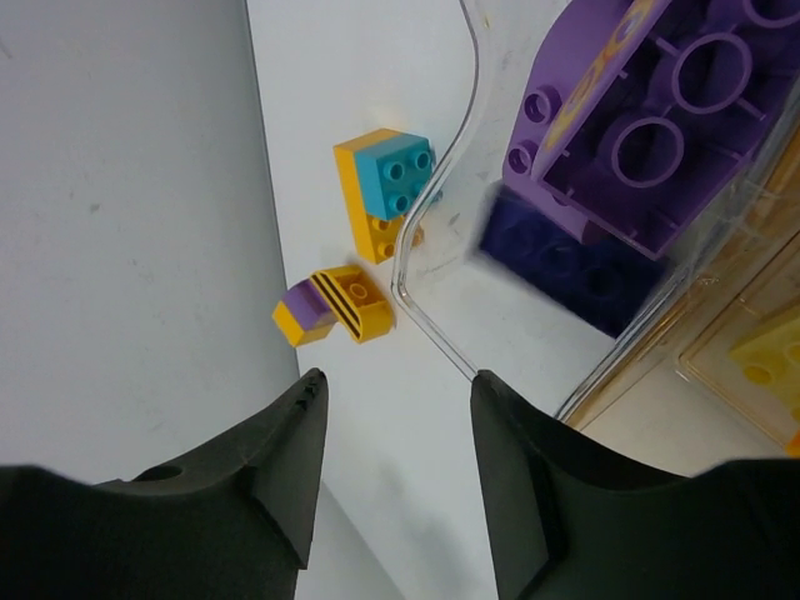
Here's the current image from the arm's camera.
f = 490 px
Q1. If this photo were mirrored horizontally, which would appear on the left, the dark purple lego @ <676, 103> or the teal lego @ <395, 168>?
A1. The dark purple lego.

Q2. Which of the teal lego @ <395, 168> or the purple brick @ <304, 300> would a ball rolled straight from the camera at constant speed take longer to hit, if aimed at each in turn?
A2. The purple brick.

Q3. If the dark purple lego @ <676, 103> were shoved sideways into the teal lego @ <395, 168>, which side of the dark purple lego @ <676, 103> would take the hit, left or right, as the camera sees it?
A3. Left.

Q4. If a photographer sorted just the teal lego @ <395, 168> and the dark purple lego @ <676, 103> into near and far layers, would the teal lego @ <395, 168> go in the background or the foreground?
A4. The background.

